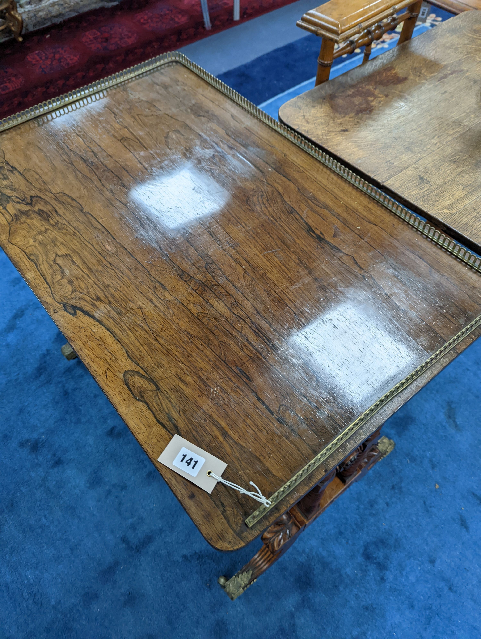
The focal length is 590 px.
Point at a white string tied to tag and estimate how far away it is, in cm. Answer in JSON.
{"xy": [242, 490], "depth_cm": 77.9}
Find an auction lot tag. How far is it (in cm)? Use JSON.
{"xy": [191, 462], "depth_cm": 80.3}
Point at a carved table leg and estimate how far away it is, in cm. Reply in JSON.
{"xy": [306, 512], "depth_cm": 108.6}
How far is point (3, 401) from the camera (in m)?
1.36
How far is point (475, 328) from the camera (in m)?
0.90
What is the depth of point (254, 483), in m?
0.79
